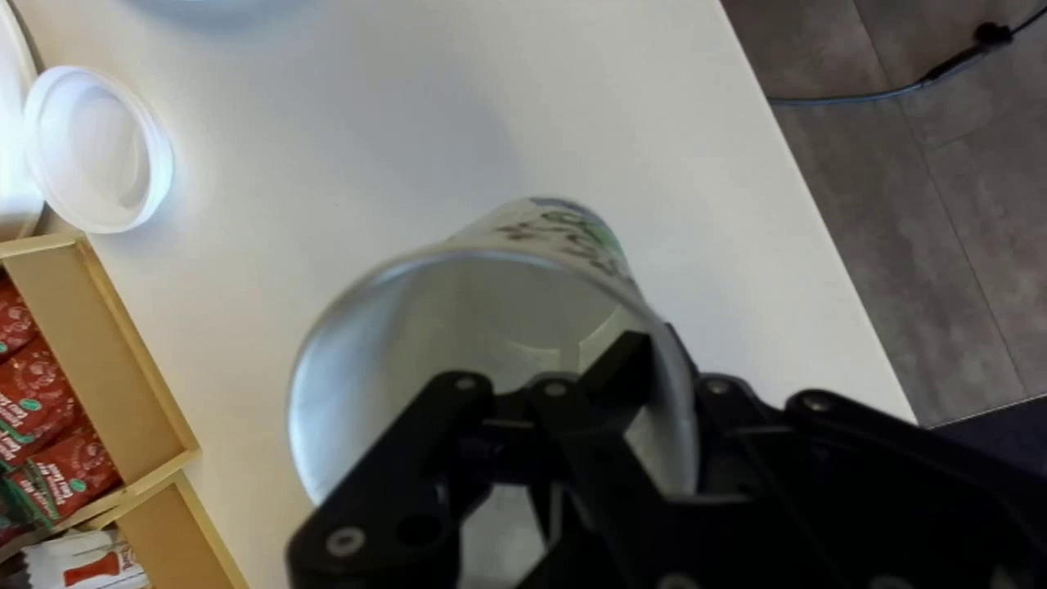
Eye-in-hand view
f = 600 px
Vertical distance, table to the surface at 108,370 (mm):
32
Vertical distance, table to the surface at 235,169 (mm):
0
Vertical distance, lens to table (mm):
280
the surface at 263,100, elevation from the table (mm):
0
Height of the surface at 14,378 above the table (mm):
71
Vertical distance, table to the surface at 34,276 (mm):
43
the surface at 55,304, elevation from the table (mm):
40
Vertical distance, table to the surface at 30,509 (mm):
85
